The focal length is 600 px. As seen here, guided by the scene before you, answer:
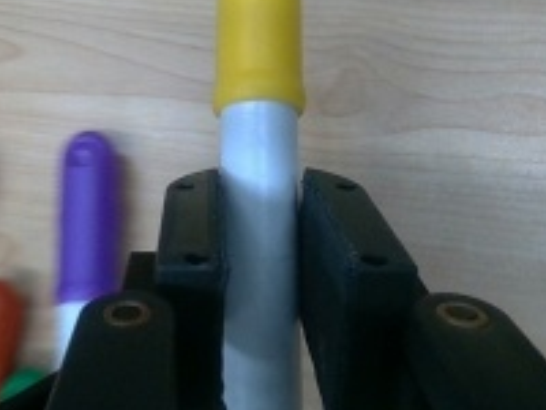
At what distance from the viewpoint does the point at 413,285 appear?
7.7 cm

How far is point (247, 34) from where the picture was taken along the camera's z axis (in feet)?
0.318

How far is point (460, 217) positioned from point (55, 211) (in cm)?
11.1

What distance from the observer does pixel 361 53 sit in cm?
16.8

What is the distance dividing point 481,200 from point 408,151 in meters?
0.022

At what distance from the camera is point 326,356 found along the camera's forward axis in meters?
0.084

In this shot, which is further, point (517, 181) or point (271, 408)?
point (517, 181)

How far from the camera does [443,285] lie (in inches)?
5.94

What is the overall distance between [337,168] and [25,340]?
99 mm

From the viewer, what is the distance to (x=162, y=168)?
0.168m

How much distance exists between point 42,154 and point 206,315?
118mm

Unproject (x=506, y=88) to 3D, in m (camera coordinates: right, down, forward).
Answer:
(0.059, -0.030, 0.160)

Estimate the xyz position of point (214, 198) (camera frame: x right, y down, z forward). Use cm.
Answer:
(-1.0, -0.1, 9.6)

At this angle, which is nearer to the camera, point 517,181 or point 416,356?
point 416,356

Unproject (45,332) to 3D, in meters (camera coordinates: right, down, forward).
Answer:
(-0.064, 0.036, 0.161)

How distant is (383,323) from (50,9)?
160mm

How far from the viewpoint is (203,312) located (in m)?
0.079

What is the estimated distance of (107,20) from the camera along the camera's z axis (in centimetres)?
18.2

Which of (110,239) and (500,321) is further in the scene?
(110,239)

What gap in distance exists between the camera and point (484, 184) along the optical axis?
15.5 cm
